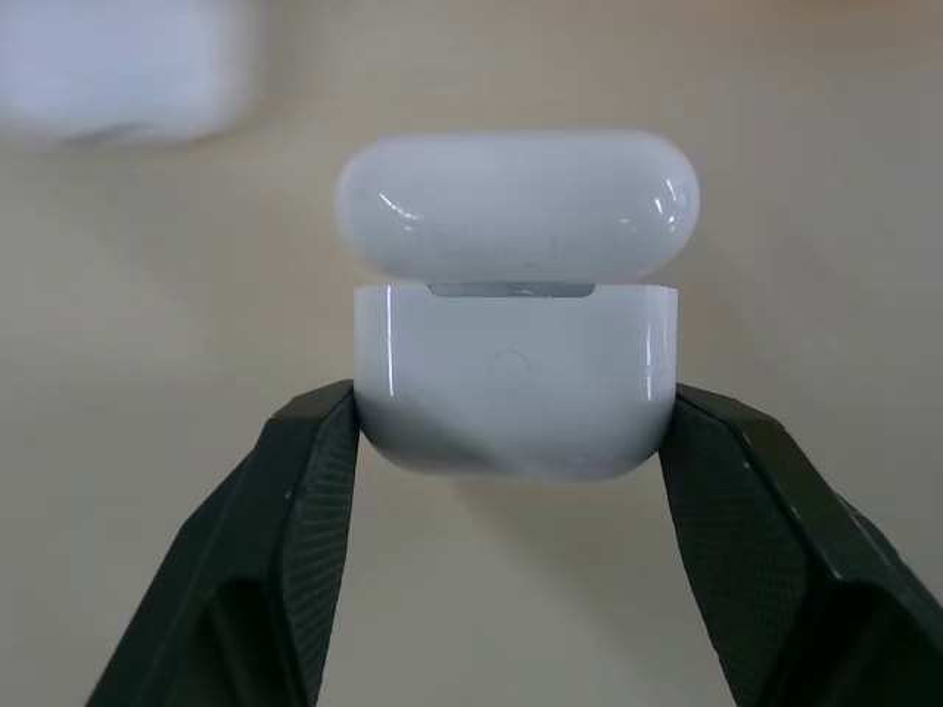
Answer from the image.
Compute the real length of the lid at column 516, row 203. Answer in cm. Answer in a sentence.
Measured along its longest side, the lid at column 516, row 203 is about 5 centimeters.
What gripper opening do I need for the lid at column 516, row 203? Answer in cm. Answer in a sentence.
The physical width of the lid at column 516, row 203 comes out to 2 centimeters.
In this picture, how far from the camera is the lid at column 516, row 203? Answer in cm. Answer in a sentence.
The estimated depth of the lid at column 516, row 203 from the camera is 8 centimeters.
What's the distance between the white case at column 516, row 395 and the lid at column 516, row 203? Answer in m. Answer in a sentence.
The actual distance between the white case at column 516, row 395 and the lid at column 516, row 203 is close to 0.03 meters.
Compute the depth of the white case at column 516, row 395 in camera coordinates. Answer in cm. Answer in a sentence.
The white case at column 516, row 395 has a depth from the camera of 8 centimeters.
